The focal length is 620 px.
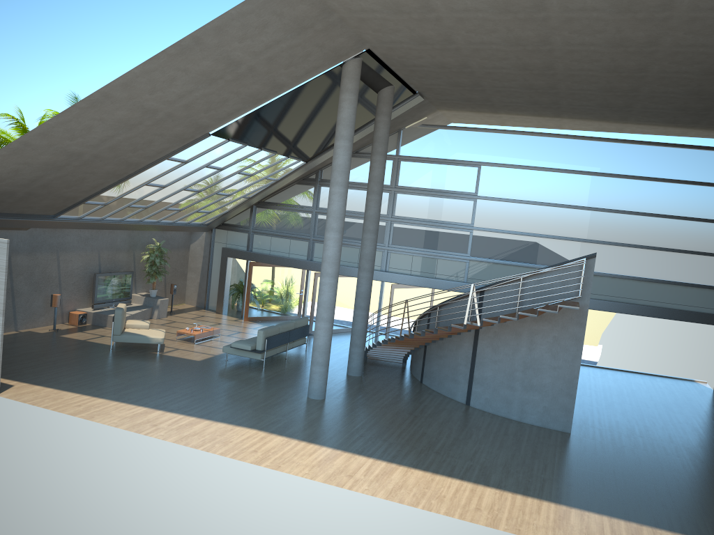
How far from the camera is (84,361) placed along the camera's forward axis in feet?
44.8

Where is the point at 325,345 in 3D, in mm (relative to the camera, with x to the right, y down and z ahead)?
(-635, 1591, 12651)

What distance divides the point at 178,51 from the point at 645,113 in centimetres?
1134

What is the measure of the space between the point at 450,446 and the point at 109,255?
40.3 ft

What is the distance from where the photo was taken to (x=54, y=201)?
13939 mm

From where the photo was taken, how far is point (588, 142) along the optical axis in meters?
17.1

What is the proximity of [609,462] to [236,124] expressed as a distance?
9885 millimetres

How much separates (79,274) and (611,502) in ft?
47.8

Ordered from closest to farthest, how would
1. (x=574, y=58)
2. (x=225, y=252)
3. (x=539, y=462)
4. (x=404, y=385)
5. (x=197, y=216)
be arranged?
(x=539, y=462) → (x=574, y=58) → (x=404, y=385) → (x=197, y=216) → (x=225, y=252)

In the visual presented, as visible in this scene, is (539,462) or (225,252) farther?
(225,252)

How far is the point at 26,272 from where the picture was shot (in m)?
15.7

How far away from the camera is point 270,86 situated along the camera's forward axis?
39.8 ft

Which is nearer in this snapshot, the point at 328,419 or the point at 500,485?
the point at 500,485

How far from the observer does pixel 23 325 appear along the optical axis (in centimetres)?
1584

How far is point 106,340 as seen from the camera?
620 inches

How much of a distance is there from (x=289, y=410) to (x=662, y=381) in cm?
1212

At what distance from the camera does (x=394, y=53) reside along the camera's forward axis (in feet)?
40.3

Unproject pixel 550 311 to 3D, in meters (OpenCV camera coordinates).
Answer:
(3.51, 0.80, 11.22)

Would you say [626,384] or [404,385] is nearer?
[404,385]

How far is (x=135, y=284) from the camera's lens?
19706 millimetres

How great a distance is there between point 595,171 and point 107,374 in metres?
13.5

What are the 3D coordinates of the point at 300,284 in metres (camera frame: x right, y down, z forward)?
(-1.96, 0.60, 21.62)

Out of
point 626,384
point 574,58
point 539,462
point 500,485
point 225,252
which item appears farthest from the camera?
point 225,252
